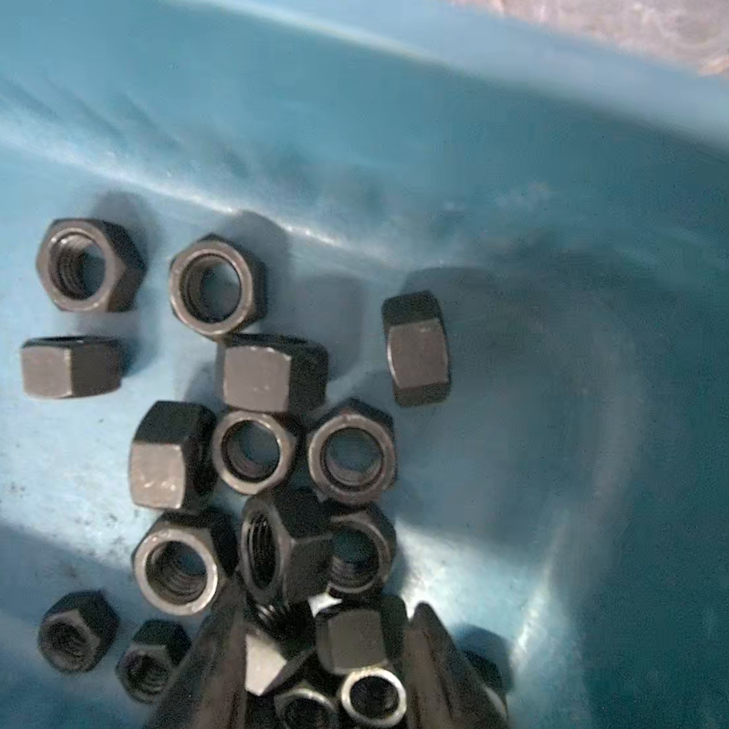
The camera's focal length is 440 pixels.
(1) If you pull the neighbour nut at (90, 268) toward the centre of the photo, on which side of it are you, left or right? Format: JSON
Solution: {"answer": "right"}
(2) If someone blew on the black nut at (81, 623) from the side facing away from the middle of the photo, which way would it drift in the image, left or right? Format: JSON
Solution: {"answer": "right"}
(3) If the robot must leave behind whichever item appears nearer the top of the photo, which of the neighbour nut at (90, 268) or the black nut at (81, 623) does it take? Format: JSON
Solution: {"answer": "the black nut"}
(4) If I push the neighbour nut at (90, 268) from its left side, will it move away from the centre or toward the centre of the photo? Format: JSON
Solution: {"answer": "toward the centre"}
